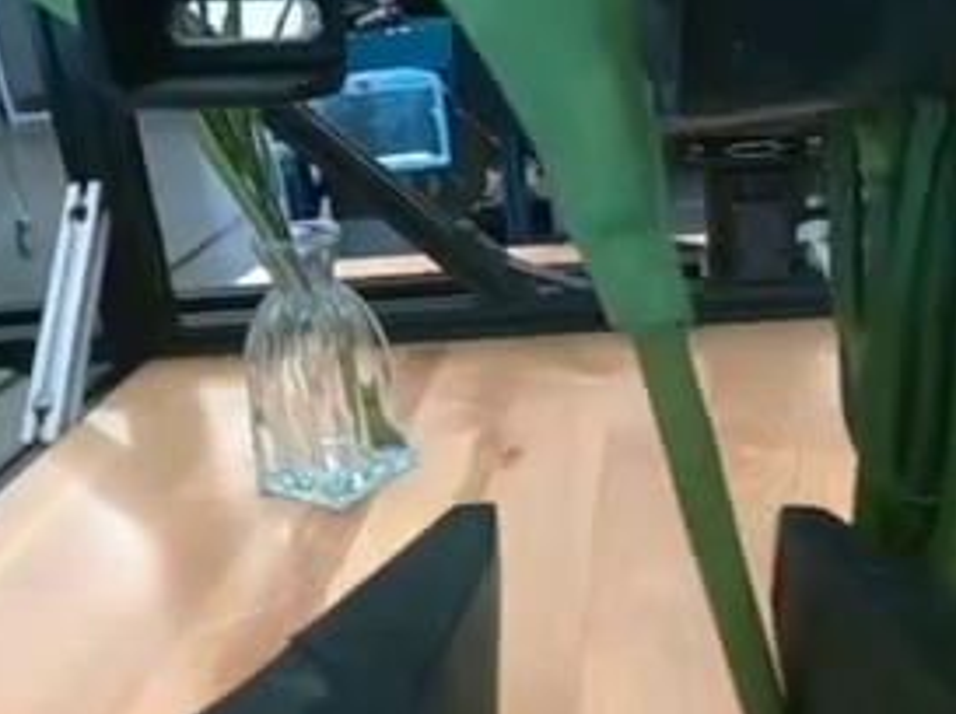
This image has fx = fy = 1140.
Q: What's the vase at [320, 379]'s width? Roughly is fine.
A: ~58mm
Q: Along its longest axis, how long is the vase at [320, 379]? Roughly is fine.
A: ~111mm
